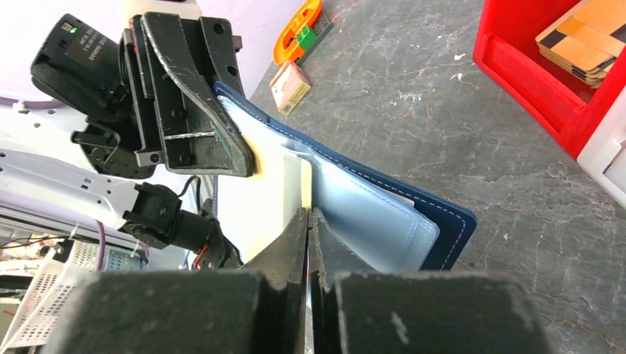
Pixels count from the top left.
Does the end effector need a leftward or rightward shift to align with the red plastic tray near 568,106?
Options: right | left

right

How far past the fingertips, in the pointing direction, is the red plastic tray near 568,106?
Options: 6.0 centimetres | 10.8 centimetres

6.0 centimetres

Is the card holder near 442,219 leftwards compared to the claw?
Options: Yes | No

No

